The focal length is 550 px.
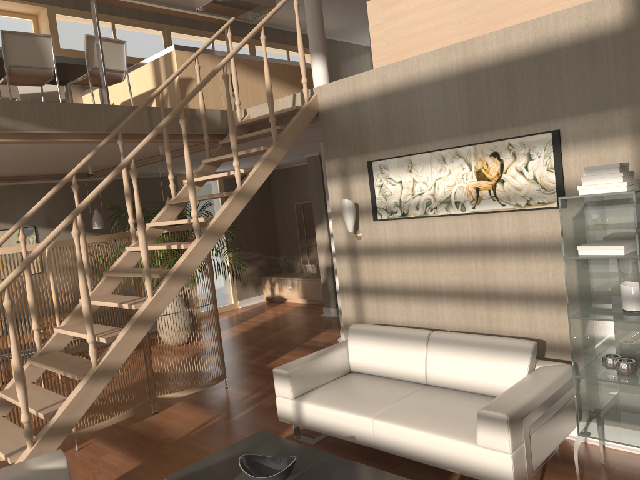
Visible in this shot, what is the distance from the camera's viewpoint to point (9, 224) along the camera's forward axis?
7.17m

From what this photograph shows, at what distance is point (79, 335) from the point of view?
3.75 metres

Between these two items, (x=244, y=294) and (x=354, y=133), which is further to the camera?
(x=244, y=294)

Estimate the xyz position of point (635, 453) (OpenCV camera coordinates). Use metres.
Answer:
(1.90, 1.29, 3.34)

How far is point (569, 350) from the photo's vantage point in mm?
3582

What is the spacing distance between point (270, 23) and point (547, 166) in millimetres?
8079

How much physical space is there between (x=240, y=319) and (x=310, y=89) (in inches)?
189

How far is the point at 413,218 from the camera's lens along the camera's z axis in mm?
4284

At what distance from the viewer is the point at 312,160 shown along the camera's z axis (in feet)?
26.5

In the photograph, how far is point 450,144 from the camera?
3982 millimetres

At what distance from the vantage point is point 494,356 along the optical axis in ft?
11.3

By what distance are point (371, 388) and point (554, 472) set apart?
122 centimetres

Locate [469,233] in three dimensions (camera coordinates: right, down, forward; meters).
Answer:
(1.07, -0.05, 3.97)

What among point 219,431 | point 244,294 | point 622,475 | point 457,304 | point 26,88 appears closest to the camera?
point 622,475

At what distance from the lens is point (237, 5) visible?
7.24 m

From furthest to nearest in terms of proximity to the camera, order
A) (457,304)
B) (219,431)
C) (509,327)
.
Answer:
(219,431), (457,304), (509,327)

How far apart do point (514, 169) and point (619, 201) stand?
0.78 meters

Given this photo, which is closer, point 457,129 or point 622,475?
point 622,475

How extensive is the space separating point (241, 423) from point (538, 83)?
3.35 m

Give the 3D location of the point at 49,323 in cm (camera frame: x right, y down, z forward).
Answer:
(-205, 63, 421)

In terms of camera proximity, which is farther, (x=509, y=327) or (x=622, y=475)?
(x=509, y=327)

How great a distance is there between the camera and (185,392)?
504 cm

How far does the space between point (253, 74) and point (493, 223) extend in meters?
4.24
